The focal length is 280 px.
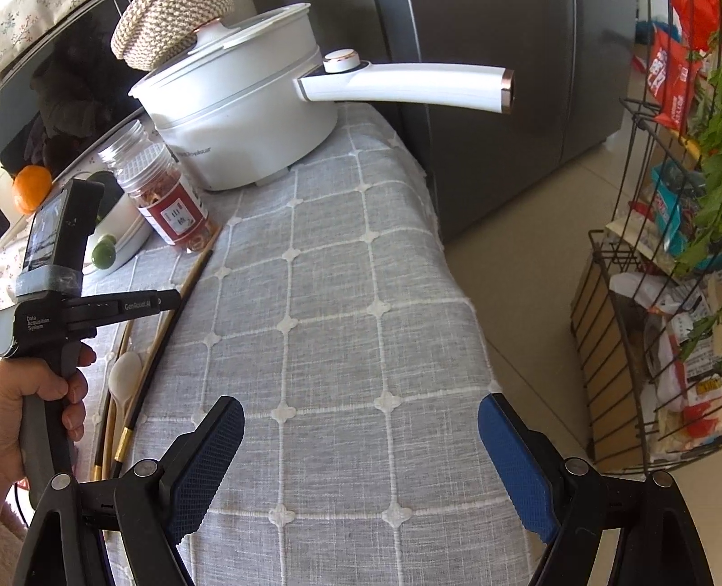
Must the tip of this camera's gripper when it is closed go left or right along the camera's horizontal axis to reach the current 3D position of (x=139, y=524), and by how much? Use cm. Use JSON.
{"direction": "left", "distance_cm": 4.9}

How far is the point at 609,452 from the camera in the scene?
299mm

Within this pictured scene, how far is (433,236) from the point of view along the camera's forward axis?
286 millimetres

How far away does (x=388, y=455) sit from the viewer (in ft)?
0.600

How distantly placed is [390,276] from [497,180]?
0.459m

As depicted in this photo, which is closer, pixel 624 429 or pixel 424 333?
pixel 424 333

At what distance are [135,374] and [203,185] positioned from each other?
0.238 metres

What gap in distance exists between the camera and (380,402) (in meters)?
0.203

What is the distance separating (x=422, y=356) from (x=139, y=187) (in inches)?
11.30

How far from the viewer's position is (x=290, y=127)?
0.323m

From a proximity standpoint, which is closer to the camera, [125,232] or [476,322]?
[476,322]

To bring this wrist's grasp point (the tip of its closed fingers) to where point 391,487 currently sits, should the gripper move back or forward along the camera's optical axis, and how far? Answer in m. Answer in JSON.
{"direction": "forward", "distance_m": 0.042}

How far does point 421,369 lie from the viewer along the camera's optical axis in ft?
0.683

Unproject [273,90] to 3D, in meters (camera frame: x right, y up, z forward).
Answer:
(-0.090, 0.216, 0.279)

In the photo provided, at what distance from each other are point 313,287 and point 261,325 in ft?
0.172

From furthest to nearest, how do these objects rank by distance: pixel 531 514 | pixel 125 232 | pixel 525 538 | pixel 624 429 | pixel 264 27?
1. pixel 125 232
2. pixel 624 429
3. pixel 264 27
4. pixel 525 538
5. pixel 531 514

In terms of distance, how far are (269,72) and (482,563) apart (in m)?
0.423

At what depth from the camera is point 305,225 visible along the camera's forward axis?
0.308 m

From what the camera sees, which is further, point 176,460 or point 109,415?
point 109,415

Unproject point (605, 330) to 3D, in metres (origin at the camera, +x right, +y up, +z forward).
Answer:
(0.302, -0.034, 0.332)

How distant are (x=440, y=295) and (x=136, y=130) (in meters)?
0.340

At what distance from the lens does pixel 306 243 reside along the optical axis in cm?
29.5

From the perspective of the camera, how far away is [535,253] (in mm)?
604

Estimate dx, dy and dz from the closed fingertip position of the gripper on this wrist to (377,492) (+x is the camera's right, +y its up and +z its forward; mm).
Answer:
(7, -74, 42)

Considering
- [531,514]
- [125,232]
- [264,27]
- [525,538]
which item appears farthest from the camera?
[125,232]

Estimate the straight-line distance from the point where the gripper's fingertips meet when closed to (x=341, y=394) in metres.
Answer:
0.087

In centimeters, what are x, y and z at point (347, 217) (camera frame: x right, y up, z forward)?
(-1.3, 7.9, 30.0)
